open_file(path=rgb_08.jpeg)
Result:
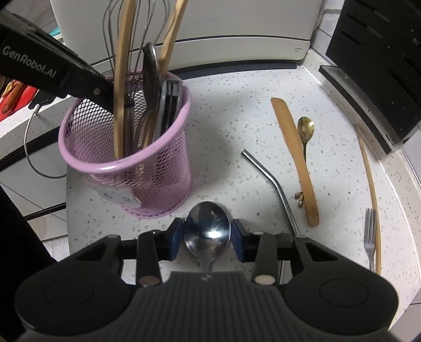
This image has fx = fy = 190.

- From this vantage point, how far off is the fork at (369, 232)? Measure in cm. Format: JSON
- {"result_cm": 16.3}
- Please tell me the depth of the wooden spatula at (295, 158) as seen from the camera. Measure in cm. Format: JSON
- {"result_cm": 20.4}
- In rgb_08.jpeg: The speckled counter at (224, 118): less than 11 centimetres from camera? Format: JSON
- {"result": false}
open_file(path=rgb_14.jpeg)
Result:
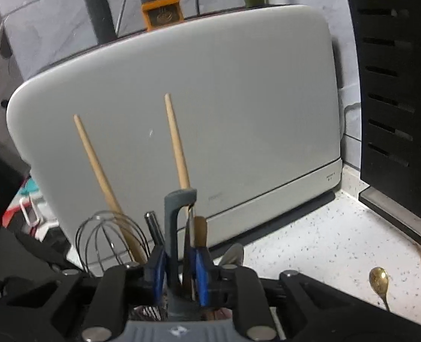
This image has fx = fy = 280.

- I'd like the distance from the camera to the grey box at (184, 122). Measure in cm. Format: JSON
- {"result_cm": 27.2}
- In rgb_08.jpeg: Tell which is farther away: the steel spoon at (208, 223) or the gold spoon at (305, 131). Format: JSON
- {"result": "gold spoon"}
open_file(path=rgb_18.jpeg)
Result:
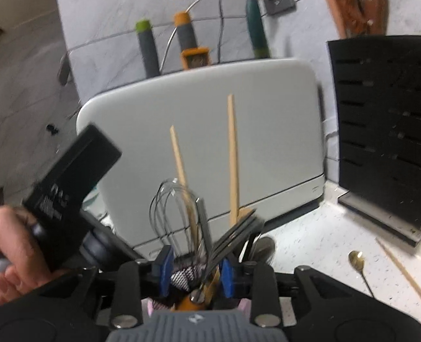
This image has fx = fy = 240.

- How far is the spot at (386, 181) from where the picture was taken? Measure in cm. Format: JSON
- {"result_cm": 25.7}
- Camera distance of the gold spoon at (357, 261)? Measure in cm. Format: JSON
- {"result_cm": 28.0}
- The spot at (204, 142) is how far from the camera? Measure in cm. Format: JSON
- {"result_cm": 32.4}
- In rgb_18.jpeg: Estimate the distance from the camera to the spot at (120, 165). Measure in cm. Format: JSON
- {"result_cm": 29.1}
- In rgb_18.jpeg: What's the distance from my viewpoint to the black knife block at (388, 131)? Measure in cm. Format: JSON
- {"result_cm": 23.5}
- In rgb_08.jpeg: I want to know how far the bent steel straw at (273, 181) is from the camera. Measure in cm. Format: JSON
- {"result_cm": 18.9}
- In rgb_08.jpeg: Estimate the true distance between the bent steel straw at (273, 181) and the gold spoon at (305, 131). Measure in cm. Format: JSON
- {"result_cm": 8.5}
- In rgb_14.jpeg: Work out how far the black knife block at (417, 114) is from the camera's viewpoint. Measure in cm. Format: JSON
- {"result_cm": 19.9}
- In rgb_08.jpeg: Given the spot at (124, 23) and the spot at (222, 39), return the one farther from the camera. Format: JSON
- {"result": "spot at (222, 39)"}
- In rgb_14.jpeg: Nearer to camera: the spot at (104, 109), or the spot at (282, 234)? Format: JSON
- {"result": "spot at (104, 109)"}
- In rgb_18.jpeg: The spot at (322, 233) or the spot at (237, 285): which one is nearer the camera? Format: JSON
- {"result": "spot at (237, 285)"}
